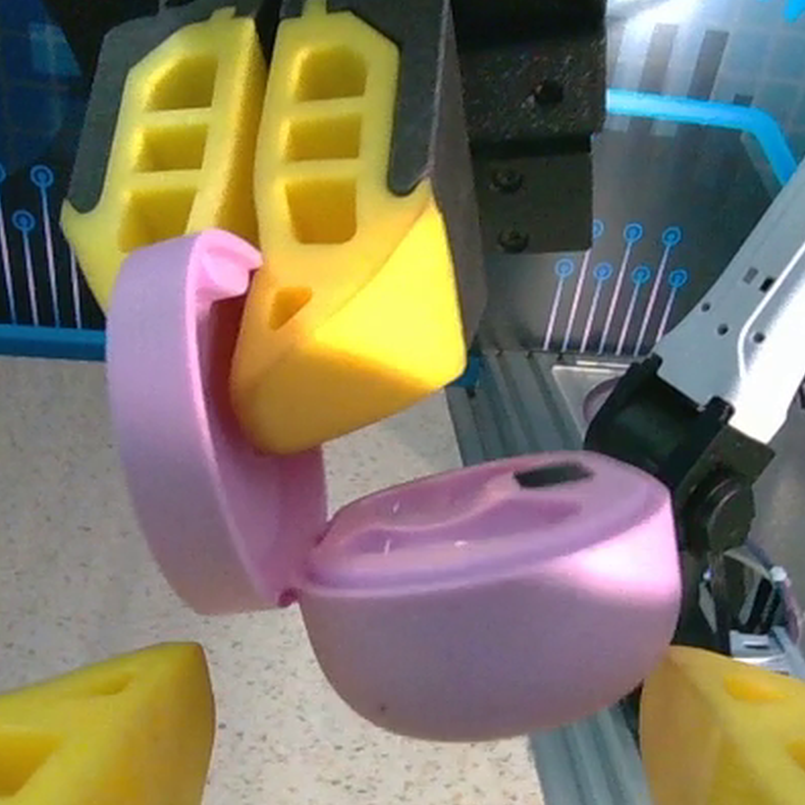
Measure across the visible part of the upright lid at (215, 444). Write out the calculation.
Actual span: about 3.4 cm
Endpoints: (154, 247), (266, 607)
Span in the image = sqrt((266 - 154)^2 + (607 - 247)^2) = 377 px
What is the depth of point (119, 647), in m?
0.414
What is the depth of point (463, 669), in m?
0.066
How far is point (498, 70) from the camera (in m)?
0.145
